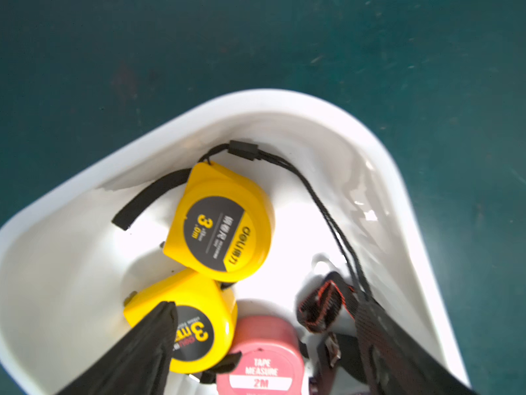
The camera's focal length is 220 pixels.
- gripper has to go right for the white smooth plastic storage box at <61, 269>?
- nope
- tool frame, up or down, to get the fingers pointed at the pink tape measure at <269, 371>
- down
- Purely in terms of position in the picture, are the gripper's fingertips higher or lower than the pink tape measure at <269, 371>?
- higher
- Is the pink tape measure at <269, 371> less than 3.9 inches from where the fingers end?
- yep
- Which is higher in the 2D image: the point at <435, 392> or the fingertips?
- the fingertips
